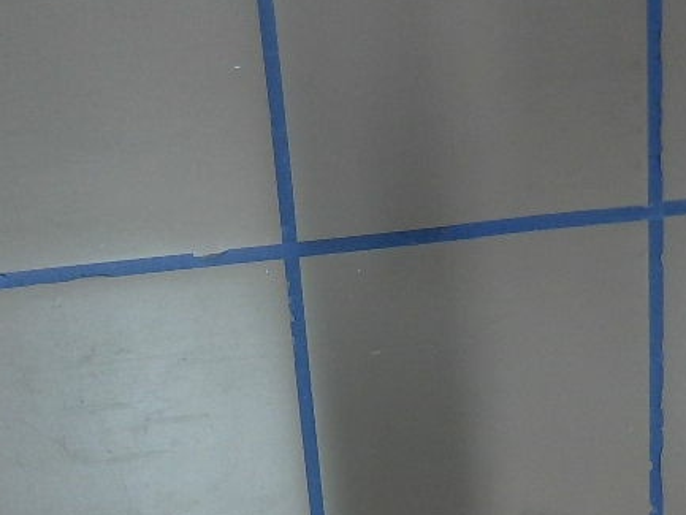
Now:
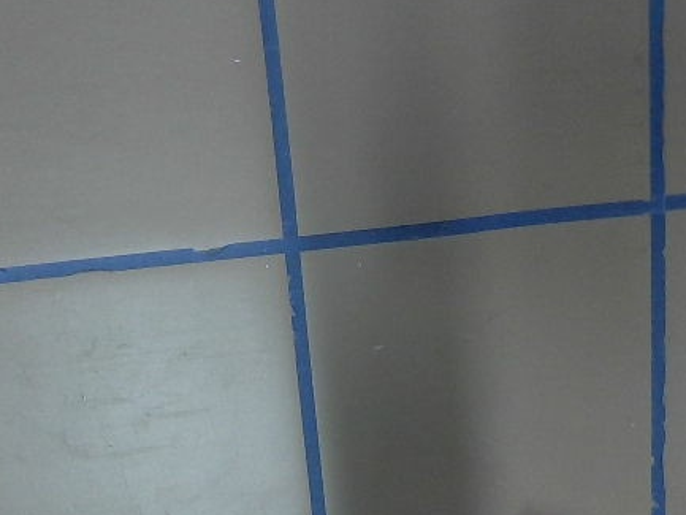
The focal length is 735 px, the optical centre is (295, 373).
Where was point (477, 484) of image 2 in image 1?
[476, 488]
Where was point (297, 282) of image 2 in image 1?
[296, 288]
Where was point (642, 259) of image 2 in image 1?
[640, 264]
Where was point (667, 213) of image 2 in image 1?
[665, 218]
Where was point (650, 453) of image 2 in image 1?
[648, 458]
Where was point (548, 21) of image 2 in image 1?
[547, 27]
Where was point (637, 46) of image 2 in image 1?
[635, 53]
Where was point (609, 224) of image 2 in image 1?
[607, 229]
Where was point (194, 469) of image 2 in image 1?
[193, 474]
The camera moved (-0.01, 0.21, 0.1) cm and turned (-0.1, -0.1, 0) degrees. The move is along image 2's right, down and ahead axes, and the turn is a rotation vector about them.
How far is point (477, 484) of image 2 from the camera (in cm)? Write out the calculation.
Same point in image 1: (476, 488)
Lens distortion: small
Corrected for the turn = (476, 488) rotated by (0.1, 0.1, 0) degrees = (477, 487)
Shift in y = 487 - 484 = 3 px, too small to triangulate
Estimated depth: about 50.3 cm
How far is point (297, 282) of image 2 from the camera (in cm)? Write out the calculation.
Same point in image 1: (296, 288)
Lens distortion: small
Corrected for the turn = (296, 288) rotated by (0.1, 0.1, 0) degrees = (297, 287)
Shift in y = 287 - 282 = 5 px, too small to triangulate
Estimated depth: about 47.7 cm
